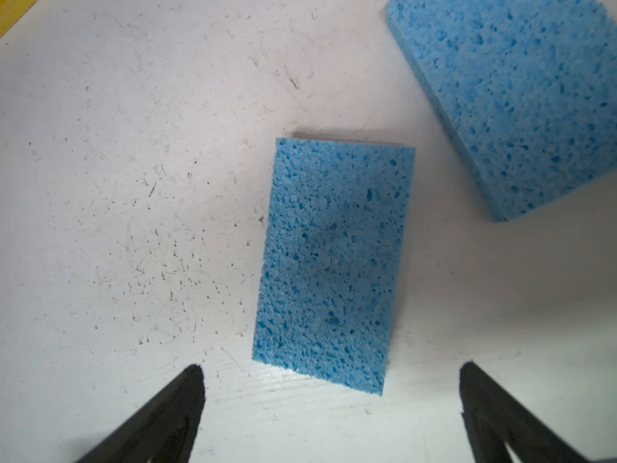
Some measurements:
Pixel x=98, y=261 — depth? Along the camera's viewing axis, pixel x=98, y=261 is 213 mm out.
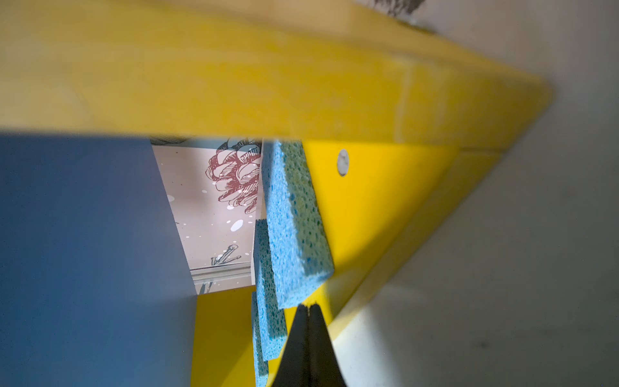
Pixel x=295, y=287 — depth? Along the camera's viewing axis, pixel x=295, y=287 is 104 mm out.
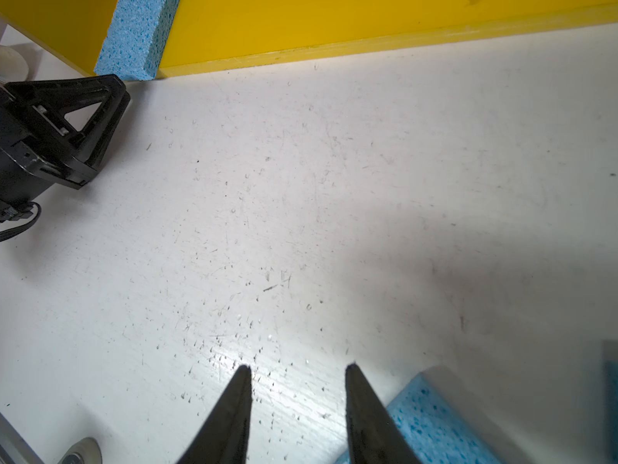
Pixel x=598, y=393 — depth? Along the camera's viewing axis, pixel x=598, y=393 is 131 mm out.
